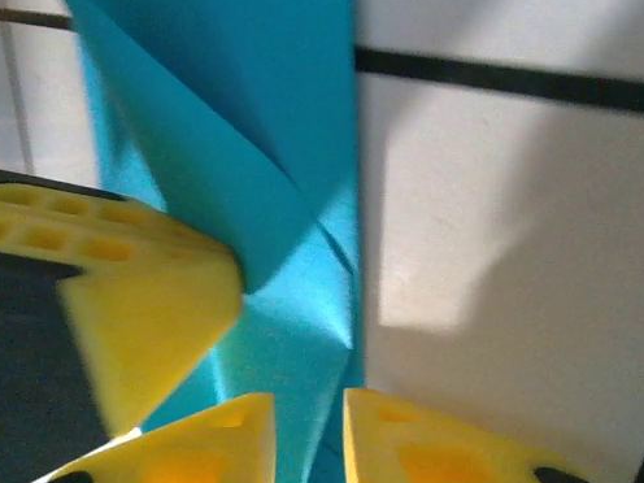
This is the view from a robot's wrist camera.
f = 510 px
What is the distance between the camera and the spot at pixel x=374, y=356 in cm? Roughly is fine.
10
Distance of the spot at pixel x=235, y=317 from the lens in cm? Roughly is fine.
12
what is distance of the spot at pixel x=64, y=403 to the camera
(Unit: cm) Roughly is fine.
9
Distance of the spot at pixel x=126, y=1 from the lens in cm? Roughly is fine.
11
